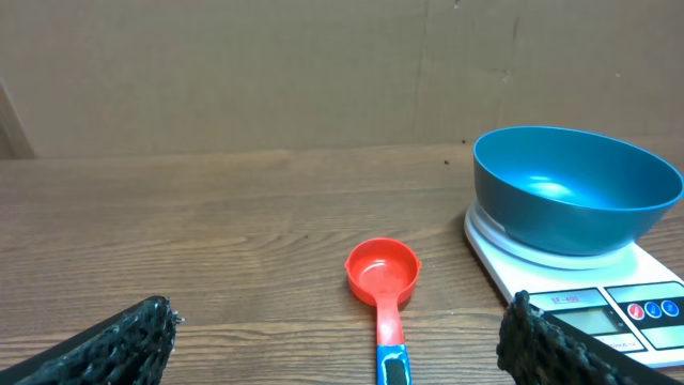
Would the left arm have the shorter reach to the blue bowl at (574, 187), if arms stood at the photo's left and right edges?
no
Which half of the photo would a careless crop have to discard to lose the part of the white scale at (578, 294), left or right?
right
